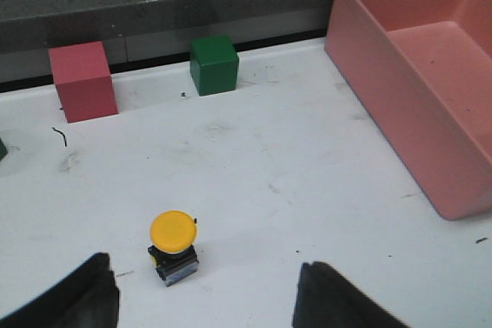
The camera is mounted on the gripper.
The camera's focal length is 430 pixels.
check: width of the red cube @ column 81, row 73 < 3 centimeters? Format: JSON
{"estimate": false}
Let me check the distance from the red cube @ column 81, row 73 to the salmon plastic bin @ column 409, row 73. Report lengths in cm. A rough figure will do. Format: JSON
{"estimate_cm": 34}
